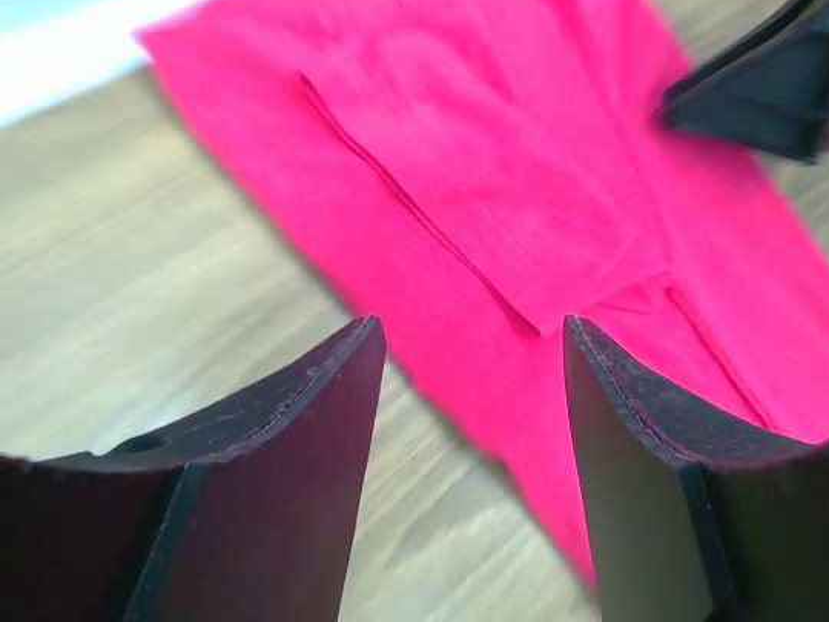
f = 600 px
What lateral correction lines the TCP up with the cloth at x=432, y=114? Roughly 2.5 cm left.
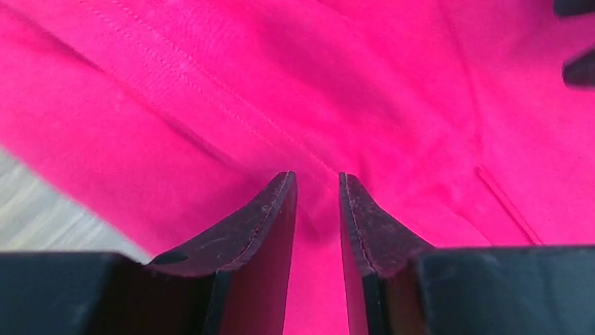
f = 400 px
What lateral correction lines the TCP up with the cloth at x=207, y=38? Roughly 4.4 cm left.
